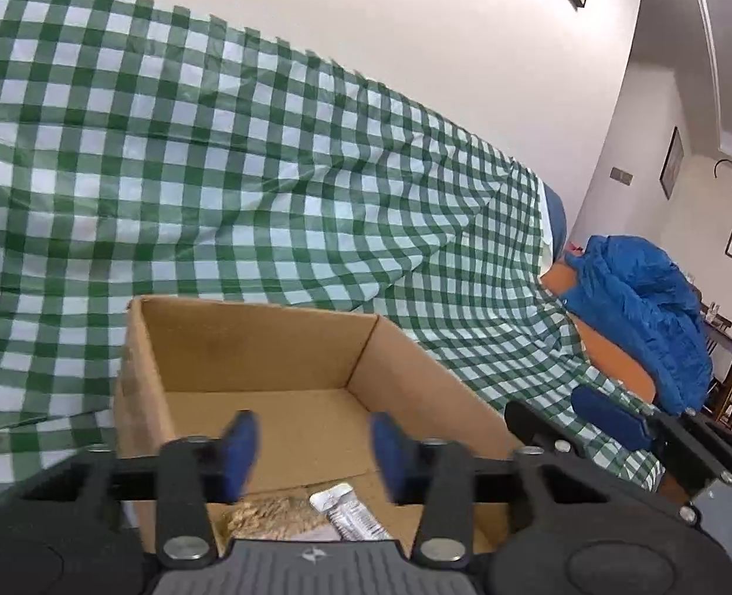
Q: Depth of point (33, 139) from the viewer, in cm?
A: 40.1
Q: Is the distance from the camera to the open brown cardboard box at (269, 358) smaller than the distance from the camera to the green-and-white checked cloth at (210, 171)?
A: yes
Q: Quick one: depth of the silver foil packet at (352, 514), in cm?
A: 34.5
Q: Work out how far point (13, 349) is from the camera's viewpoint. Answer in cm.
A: 35.3
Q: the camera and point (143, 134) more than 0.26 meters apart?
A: yes
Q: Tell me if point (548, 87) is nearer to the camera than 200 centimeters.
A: yes
